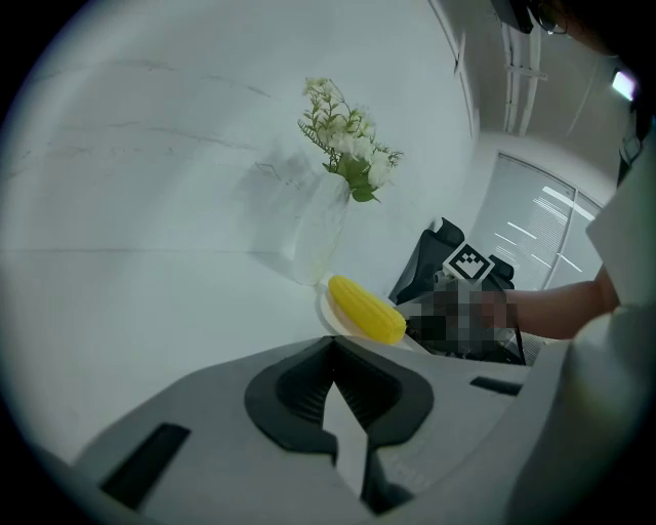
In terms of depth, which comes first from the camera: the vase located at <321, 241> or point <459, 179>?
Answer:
the vase located at <321, 241>
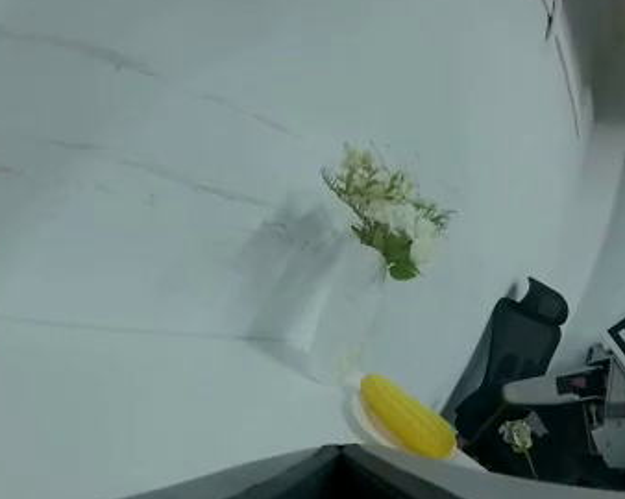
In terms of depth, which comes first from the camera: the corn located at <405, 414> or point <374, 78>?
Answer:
the corn located at <405, 414>
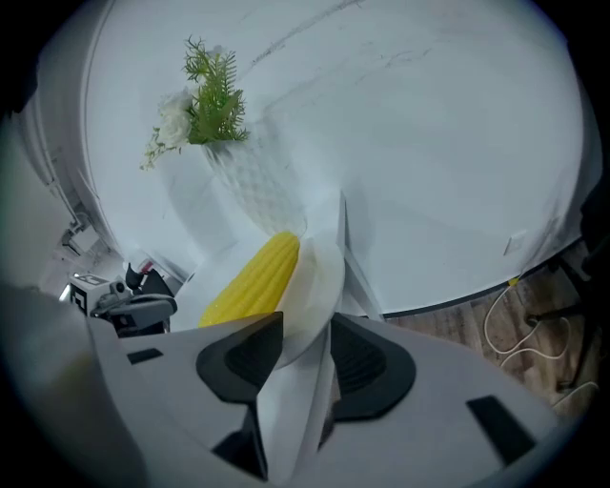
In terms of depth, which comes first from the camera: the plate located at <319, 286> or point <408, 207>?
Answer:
the plate located at <319, 286>
